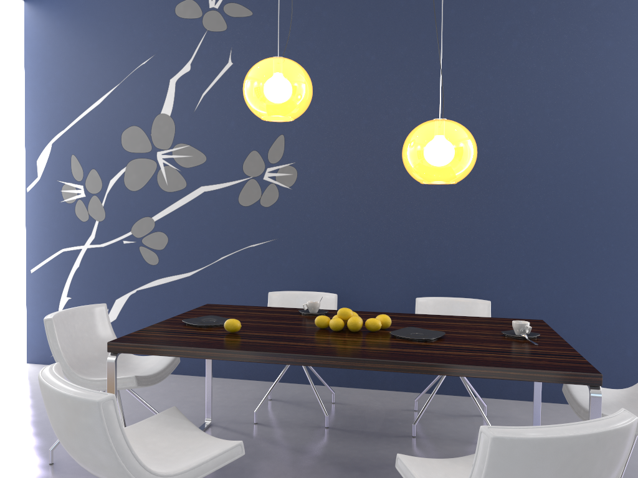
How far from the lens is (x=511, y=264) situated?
13.5 feet

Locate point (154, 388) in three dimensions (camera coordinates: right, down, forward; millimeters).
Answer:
(-1276, 1165, 4295)

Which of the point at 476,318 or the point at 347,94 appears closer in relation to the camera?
the point at 476,318

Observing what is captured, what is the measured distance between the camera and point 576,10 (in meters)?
3.95

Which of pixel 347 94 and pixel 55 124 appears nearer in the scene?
pixel 347 94

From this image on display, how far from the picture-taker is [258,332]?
2.72 metres

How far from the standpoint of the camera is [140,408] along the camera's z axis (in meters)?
3.85

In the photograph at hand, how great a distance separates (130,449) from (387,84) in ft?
10.8

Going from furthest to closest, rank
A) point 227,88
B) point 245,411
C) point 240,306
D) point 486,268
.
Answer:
point 227,88
point 486,268
point 245,411
point 240,306

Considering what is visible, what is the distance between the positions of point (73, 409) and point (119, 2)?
3.99m

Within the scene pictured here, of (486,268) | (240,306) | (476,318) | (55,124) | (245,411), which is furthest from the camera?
(55,124)

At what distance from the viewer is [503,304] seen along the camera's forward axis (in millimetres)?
4125

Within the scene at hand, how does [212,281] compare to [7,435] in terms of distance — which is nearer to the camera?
[7,435]

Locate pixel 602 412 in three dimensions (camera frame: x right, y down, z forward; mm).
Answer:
(1271, 780, 2474)

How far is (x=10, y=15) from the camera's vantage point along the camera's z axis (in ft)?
16.7

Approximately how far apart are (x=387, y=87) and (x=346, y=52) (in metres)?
0.43

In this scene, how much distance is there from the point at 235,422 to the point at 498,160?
8.64 ft

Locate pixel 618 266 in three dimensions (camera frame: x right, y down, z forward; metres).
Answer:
(2.14, 0.20, 3.96)

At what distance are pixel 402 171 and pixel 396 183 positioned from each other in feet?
0.35

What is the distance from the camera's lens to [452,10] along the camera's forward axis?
4.12 metres

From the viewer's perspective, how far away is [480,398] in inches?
147

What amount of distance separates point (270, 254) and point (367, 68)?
1.65 meters

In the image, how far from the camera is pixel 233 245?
4532 mm
